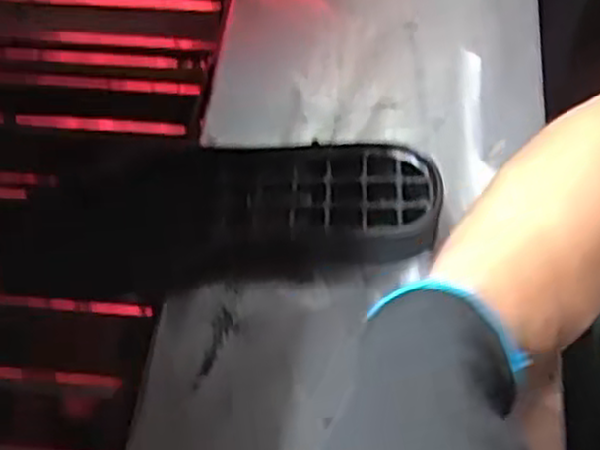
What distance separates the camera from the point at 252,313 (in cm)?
45.6

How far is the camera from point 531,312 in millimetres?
323

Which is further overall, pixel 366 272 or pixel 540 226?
pixel 366 272

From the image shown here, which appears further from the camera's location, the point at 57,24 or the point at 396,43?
the point at 57,24

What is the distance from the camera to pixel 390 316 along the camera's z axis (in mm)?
274

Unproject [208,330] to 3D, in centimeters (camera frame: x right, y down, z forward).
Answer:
(-5.2, 6.0, 45.2)

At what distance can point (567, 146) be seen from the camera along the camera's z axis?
0.368 metres

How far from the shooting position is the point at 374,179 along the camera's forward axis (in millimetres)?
479

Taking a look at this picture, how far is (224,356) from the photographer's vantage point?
1.427ft

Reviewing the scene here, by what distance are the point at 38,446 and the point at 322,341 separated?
315 mm

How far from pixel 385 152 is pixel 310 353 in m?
0.134

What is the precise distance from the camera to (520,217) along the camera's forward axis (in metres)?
0.334

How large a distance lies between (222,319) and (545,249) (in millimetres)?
201

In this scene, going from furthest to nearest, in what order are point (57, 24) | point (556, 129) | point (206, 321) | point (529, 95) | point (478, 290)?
point (57, 24), point (529, 95), point (206, 321), point (556, 129), point (478, 290)

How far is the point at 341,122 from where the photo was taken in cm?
53.1

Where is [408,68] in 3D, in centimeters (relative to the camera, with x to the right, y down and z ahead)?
(7.8, -11.3, 56.1)

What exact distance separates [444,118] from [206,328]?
216 mm

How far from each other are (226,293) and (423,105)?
193 mm

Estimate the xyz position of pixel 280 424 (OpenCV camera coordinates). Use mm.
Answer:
(-11, 108, 425)

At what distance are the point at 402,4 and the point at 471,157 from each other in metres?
0.161

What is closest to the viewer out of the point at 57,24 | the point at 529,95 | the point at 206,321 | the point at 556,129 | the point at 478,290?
the point at 478,290

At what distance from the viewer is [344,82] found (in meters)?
0.545

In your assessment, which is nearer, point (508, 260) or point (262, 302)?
point (508, 260)
